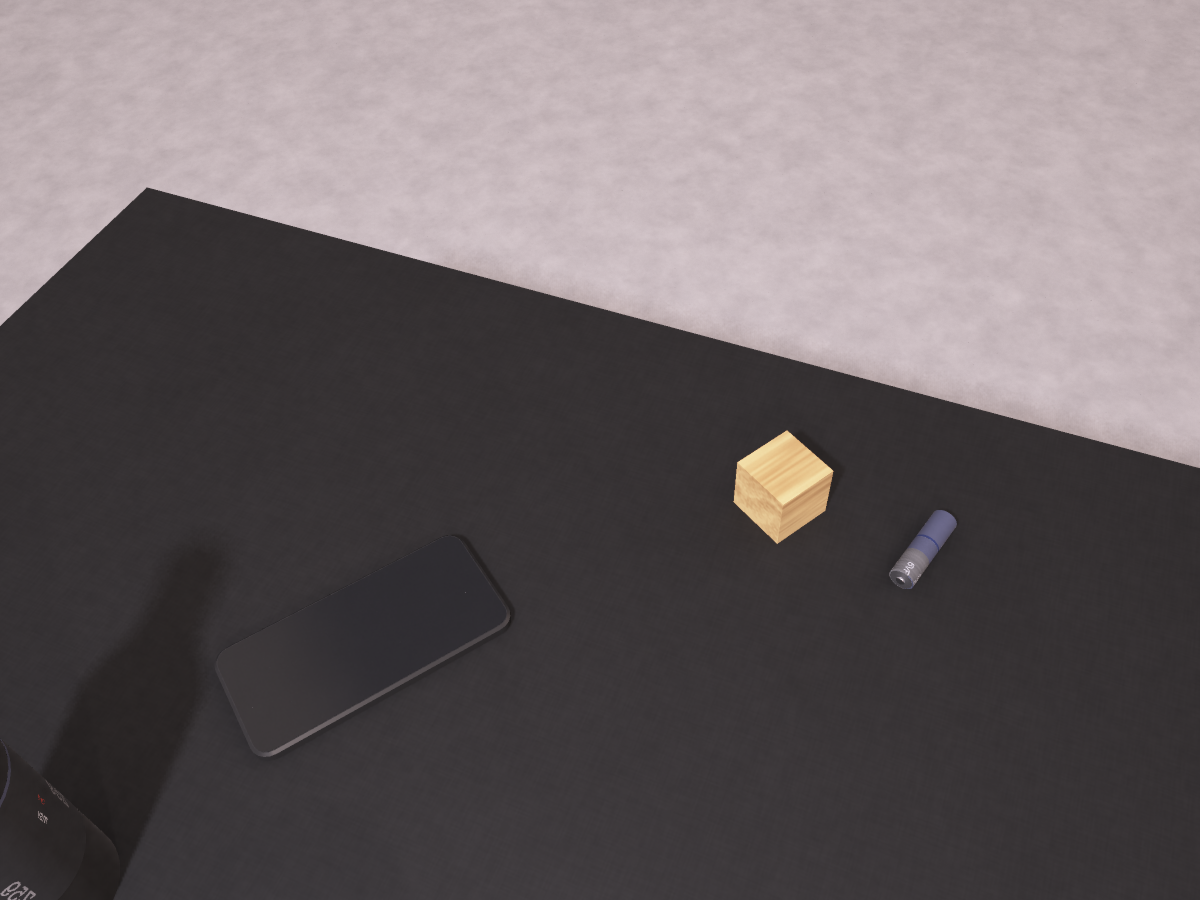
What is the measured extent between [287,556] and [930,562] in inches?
14.10

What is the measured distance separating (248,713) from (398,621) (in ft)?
0.286

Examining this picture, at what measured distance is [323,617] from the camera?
1.926 ft

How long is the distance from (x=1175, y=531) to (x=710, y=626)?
26.7 centimetres

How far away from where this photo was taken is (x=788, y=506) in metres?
0.592

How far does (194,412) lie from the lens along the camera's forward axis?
2.280 feet

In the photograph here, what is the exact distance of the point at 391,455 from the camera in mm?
666

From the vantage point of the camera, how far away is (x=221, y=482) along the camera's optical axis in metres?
0.658

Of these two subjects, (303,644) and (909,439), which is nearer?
(303,644)

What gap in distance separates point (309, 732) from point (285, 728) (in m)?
0.012

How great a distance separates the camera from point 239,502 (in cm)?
64.8

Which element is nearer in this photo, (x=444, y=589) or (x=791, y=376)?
(x=444, y=589)

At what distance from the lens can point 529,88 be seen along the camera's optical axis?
254.2 cm

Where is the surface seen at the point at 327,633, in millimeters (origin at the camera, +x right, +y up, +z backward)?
(-144, -97, -581)

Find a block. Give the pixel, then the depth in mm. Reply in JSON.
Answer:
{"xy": [782, 486], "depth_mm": 594}

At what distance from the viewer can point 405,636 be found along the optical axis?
578 mm

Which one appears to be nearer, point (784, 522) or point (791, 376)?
point (784, 522)

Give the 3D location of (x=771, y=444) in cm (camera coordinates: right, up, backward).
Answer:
(9.6, 0.3, -61.3)
